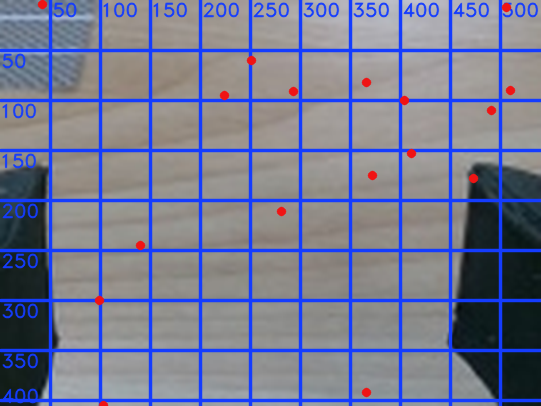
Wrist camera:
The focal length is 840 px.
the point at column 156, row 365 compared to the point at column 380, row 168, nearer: the point at column 156, row 365
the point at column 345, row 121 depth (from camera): 19 cm
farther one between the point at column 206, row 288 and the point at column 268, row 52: the point at column 268, row 52
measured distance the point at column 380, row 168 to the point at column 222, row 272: 4 cm
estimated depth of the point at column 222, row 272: 17 cm
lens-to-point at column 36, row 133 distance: 19 cm
